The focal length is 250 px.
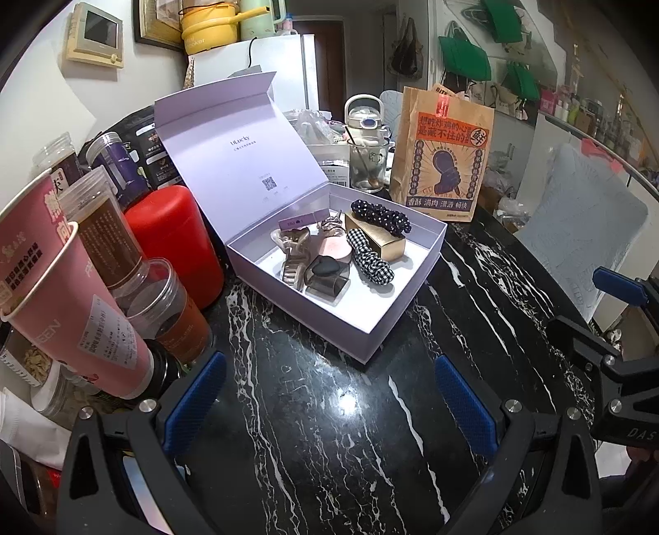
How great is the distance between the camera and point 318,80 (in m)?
2.903

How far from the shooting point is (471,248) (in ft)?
1.258

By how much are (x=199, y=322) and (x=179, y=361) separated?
0.181ft

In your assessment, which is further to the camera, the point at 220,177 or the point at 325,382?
the point at 220,177

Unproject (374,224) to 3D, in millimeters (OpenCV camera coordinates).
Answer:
(67, -80, 361)

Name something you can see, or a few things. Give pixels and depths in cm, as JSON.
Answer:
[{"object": "box", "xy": [330, 317], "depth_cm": 24.4}]

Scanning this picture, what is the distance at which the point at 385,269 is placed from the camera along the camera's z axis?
0.306 meters

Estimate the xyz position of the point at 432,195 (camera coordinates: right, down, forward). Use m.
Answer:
(0.181, -0.146, 0.399)

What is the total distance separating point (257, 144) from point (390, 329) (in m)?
0.339

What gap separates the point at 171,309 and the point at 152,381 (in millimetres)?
72

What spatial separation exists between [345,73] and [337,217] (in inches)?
152.13

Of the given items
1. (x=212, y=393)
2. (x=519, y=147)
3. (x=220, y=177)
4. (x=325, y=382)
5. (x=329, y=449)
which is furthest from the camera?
(x=519, y=147)

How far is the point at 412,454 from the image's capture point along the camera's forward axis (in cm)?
18.7

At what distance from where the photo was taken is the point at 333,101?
316.3 cm

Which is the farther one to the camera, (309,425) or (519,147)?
(519,147)

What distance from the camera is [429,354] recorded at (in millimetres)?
260

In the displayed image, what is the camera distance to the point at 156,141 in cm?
27.6

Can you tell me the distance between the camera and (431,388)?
0.233m
